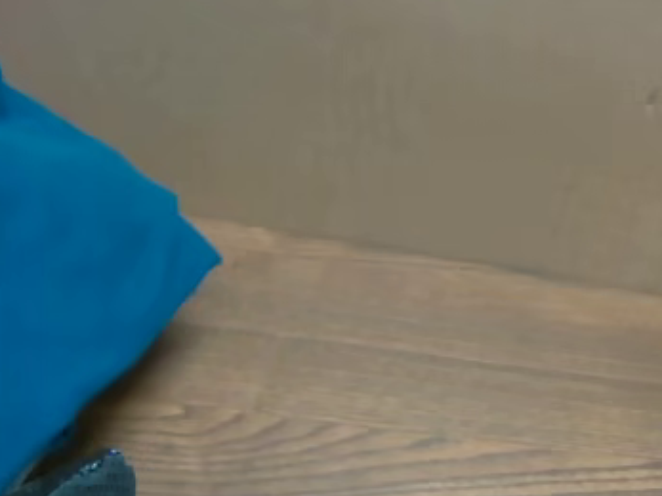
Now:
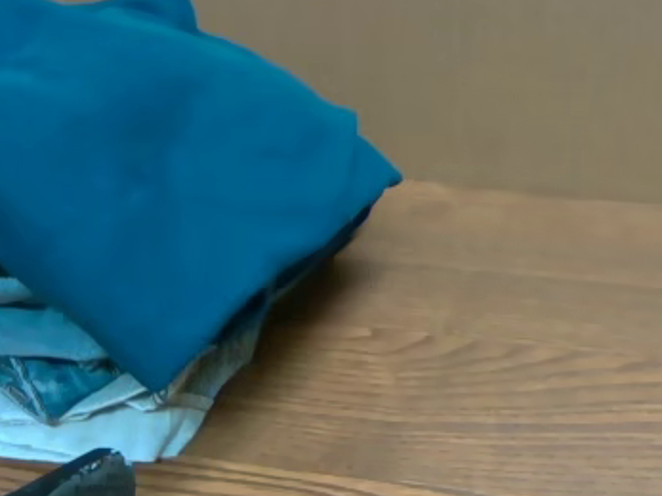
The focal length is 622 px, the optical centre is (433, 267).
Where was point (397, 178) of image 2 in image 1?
[218, 260]
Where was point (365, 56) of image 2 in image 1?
[194, 102]
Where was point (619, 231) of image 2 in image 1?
[428, 293]
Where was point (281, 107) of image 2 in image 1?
[95, 218]
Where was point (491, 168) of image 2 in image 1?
[316, 219]
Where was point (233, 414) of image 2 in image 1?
out of view
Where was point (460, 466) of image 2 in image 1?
out of view
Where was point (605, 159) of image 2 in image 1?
[423, 220]
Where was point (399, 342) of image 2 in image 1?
[210, 421]
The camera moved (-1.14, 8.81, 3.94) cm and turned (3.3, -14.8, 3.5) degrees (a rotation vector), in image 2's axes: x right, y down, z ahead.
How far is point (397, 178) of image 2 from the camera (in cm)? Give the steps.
In image 1: (218, 260)
Lens distortion: small
Without the rotation = (218, 260) rotated by (-3.3, 14.8, -3.5) degrees = (387, 303)
Disparity in y = 303 − 178 = 125 px
Pixels from centre = 303 − 267 = 36 px
Depth = (focal length × move down − pixels from centre × move ahead) ÷ disparity = (622 × 8.81 − 36 × 3.94) ÷ 125 = (5479.82 − 141.84) ÷ 125 = 5337.98 ÷ 125 = 42.7 cm
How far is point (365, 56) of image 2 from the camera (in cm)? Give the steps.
In image 1: (194, 102)
Lens distortion: small
Without the rotation = (194, 102) rotated by (-3.3, 14.8, -3.5) degrees = (359, 158)
Disparity in y = 158 − 56 = 102 px
Pixels from centre = 158 − 267 = -109 px
Depth = (focal length × move down − pixels from centre × move ahead) ÷ disparity = (622 × 8.81 − (-109) × 3.94) ÷ 102 = (5479.82 − (-429.46)) ÷ 102 = 5909.28 ÷ 102 = 57.9 cm
